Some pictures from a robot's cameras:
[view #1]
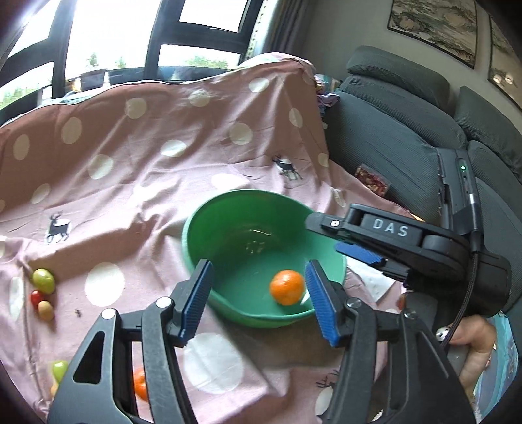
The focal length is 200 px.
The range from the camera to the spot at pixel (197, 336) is 6.9 inches.
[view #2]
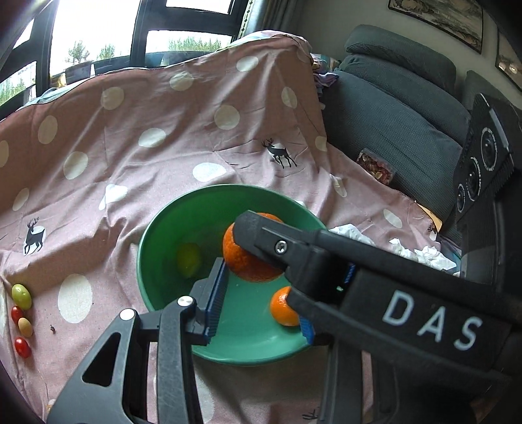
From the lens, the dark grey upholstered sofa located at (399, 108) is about 20.6 inches away.
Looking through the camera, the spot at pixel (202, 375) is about 5.0 inches away.
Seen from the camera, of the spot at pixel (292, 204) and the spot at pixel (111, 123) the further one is the spot at pixel (111, 123).
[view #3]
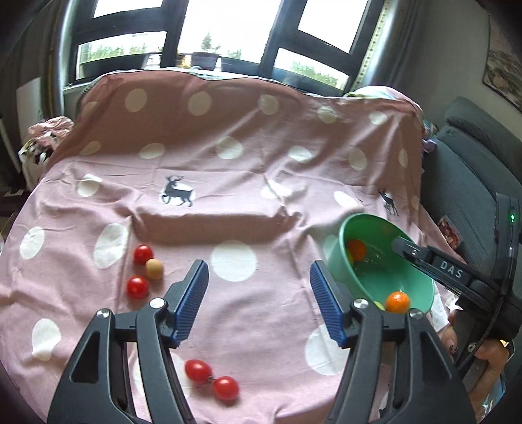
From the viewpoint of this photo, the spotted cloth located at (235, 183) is 16.2 inches away.
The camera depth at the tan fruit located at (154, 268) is 8.6 inches.
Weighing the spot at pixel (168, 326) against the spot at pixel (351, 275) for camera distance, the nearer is the spot at pixel (168, 326).
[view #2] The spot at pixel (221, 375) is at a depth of 5.8 inches.
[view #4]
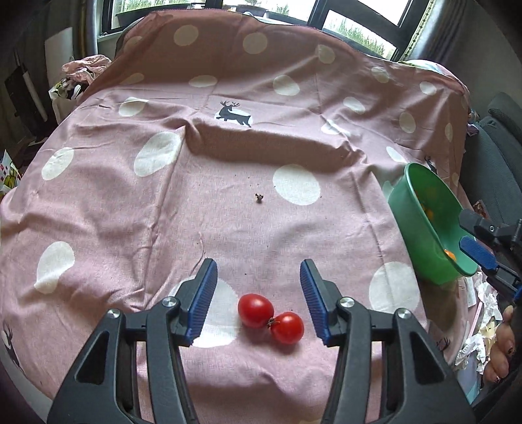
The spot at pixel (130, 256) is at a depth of 5.3 inches.
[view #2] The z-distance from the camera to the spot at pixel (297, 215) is 9.8 inches.
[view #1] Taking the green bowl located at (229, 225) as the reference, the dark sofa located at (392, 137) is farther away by 11.4 inches.
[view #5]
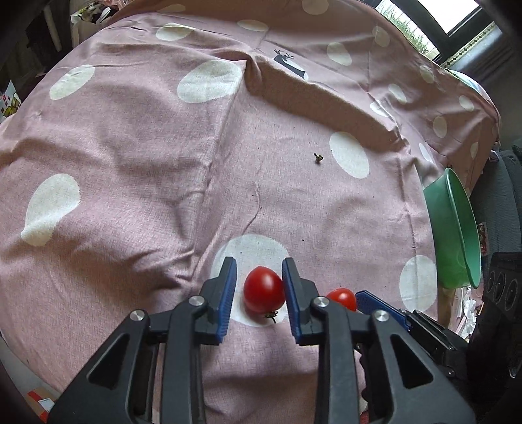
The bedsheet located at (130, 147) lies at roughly 5.0 inches from the camera.
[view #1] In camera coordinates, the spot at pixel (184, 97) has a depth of 19.4 inches.
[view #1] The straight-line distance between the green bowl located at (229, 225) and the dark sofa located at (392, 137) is 27.0 inches.
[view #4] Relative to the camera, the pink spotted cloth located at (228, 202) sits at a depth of 8.7 inches.
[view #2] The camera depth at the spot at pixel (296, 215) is 9.8 inches.
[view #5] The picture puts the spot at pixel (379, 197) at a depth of 8.6 inches.
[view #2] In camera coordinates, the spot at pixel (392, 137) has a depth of 20.1 inches.
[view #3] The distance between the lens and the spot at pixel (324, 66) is 41.6 inches.
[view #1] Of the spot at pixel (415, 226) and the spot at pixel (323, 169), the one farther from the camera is the spot at pixel (323, 169).
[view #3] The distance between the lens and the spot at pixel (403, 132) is 20.6 inches.
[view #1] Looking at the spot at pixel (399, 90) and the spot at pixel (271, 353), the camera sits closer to the spot at pixel (271, 353).
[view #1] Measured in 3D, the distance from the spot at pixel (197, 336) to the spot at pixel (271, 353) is 3.4 inches.
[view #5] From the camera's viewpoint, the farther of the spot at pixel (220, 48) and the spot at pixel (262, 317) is the spot at pixel (220, 48).
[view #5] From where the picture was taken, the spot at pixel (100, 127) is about 4.8 inches away.
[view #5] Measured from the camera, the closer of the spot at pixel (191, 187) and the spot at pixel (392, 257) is the spot at pixel (191, 187).
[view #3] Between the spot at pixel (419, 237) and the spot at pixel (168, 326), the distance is 24.3 inches.
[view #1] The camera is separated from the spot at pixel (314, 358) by 7.5 inches.
